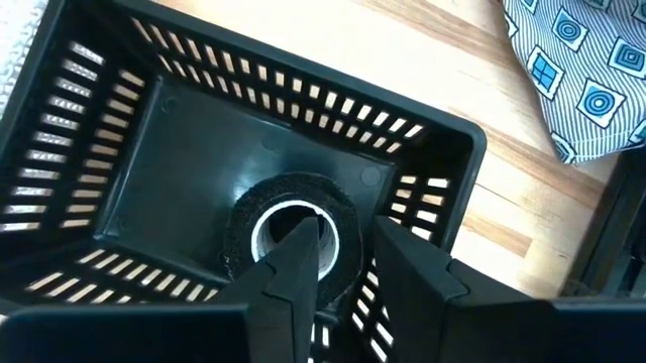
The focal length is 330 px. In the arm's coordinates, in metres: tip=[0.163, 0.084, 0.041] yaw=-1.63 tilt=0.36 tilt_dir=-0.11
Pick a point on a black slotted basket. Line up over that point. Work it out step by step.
Black slotted basket: pixel (203, 132)
Spot straight below the gripper: (340, 216)
Error right in the image: about -0.069 m
Error up in the image: about 0.042 m
Image right, in the arm's axes = (cos(yaw), sin(yaw)) = (cos(-1.63), sin(-1.63)) = (-0.059, -0.998)
Image up, in the arm's axes = (-sin(yaw), cos(yaw)) = (0.998, -0.059)
Move = error right * image right + error up * image up = -0.069 * (-0.059, -0.998) + 0.042 * (0.998, -0.059) = (0.046, 0.066) m
Target = tip + move = (0.163, 0.084) + (0.046, 0.066) = (0.209, 0.150) m
Distance to move = sqrt(0.046^2 + 0.066^2) = 0.080 m
Lined up already (within 0.02 m)? 0.080 >= 0.02, so no
